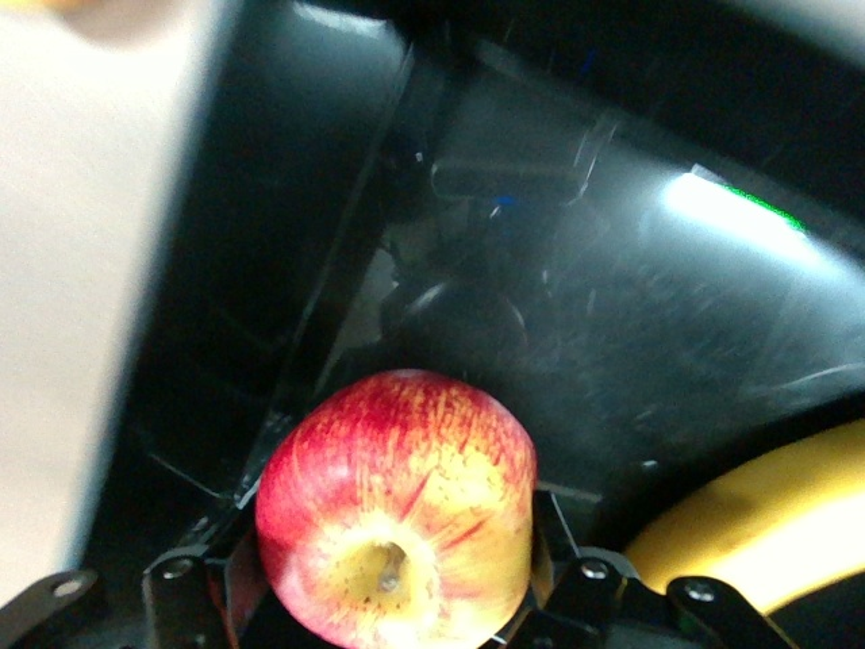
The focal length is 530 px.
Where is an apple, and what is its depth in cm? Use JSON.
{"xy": [395, 500], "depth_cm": 11.6}
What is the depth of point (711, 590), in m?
0.101
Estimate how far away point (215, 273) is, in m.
0.137
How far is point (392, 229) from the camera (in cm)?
19.7
